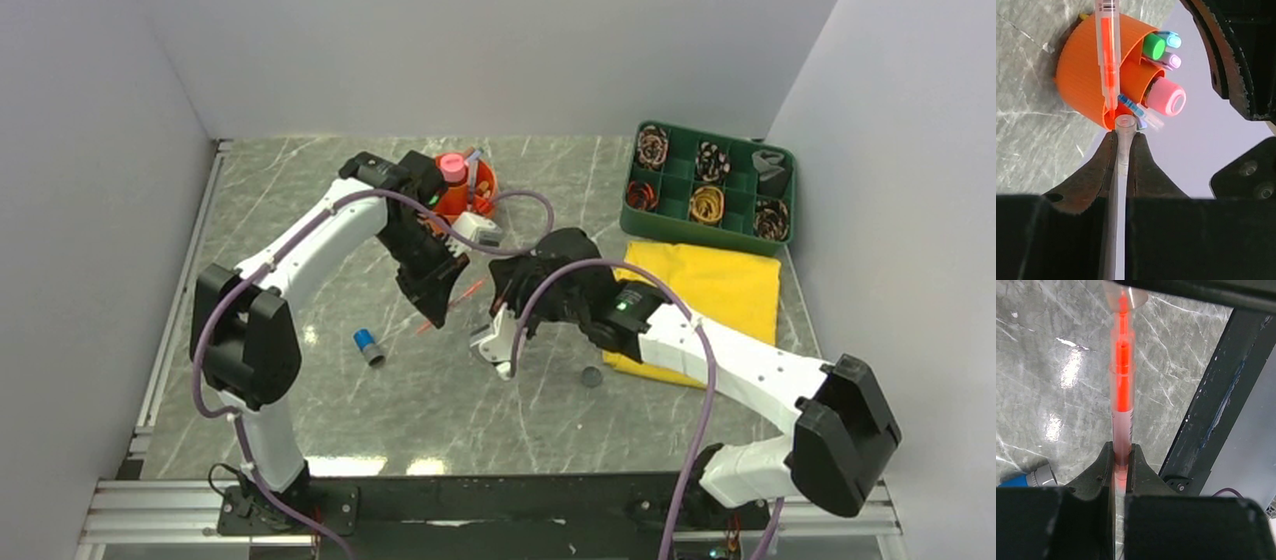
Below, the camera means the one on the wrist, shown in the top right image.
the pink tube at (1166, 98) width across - 4.8 cm
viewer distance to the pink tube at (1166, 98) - 38.0 cm
